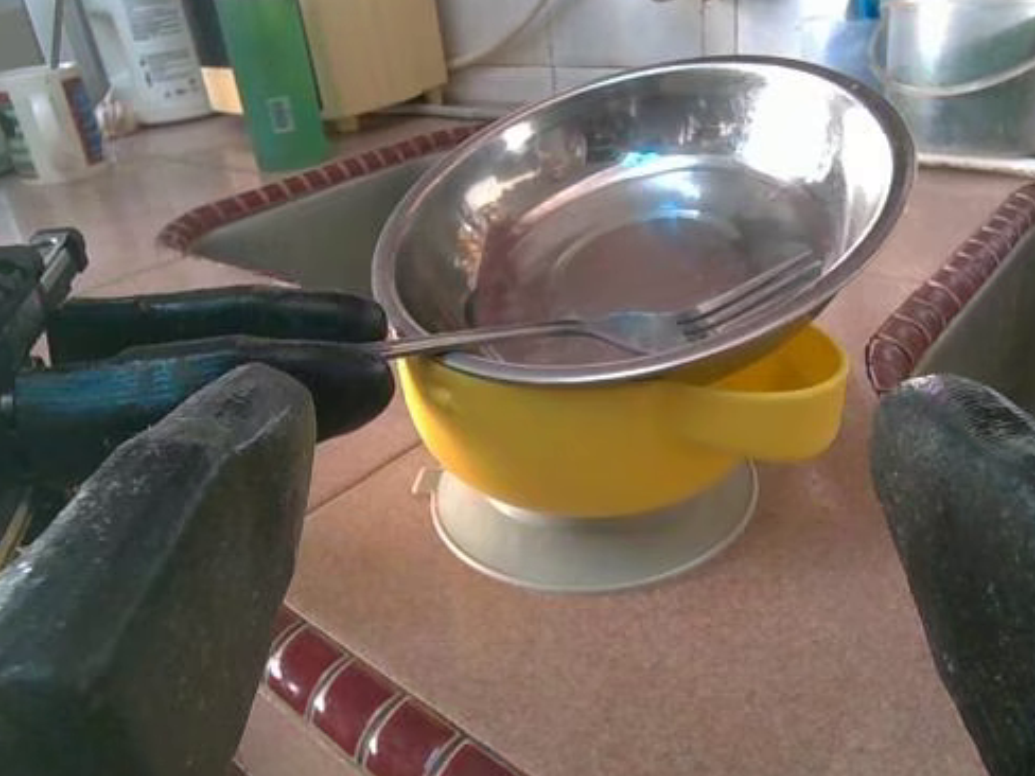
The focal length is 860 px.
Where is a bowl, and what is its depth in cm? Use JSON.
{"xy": [647, 189], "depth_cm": 27.5}
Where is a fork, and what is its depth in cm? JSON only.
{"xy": [641, 333], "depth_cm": 21.8}
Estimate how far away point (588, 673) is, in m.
0.197
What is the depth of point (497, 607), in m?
0.219
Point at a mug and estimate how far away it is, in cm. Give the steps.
Location: (43, 107)
Edge pixels: (5, 137), (90, 104)
Apparent size = √((90 - 5)² + (137 - 104)²) = 91 px
Actual size ≈ 7.5 cm
Distance from the camera = focal length · actual size / apparent size = 860 · 7.5 / 91 = 70.9 cm
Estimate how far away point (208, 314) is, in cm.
20.1
